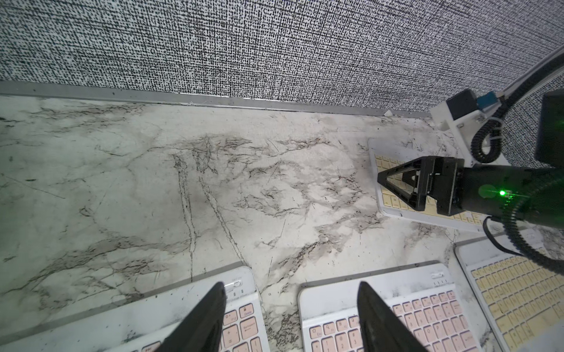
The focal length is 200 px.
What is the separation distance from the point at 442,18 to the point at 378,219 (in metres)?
0.337

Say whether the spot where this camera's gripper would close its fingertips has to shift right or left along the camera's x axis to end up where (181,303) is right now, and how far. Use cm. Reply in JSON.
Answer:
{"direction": "left", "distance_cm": 10.0}

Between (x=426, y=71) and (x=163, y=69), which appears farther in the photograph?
(x=426, y=71)

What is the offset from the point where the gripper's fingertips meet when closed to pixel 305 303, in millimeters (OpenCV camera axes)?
(22, 80, 125)

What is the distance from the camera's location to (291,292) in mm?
224

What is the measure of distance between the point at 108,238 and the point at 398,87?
1.770 ft

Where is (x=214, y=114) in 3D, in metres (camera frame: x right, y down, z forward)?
(-0.109, -0.091, 0.299)

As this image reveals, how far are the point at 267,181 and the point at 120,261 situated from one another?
17.4 centimetres

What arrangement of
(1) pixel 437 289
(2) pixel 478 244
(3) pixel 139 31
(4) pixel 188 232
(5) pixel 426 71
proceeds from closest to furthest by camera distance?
(4) pixel 188 232
(3) pixel 139 31
(1) pixel 437 289
(2) pixel 478 244
(5) pixel 426 71

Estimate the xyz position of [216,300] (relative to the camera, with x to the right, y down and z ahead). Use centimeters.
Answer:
(-3.0, 5.0, 8.6)

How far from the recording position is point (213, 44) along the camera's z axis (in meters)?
0.281

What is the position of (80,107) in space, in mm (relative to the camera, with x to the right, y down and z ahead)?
(-256, -83, 245)

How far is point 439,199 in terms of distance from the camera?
23.5cm

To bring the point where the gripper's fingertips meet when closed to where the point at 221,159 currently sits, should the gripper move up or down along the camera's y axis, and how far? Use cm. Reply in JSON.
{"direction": "up", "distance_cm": 7.5}

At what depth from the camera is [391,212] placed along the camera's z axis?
31.1cm

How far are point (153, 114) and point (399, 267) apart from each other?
0.398m

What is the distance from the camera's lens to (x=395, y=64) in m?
0.379

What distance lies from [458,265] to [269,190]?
1.062ft

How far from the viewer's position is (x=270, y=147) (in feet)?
0.994

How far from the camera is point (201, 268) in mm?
208

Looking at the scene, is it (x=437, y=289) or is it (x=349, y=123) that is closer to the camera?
(x=437, y=289)

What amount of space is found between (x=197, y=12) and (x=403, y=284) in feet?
1.415

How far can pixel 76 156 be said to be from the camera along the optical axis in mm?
219

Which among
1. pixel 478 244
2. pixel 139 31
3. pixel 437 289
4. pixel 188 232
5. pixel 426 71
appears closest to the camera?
pixel 188 232

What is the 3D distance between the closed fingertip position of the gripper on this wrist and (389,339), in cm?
4.9

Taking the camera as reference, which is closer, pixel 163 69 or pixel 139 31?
pixel 139 31

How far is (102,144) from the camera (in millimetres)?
232
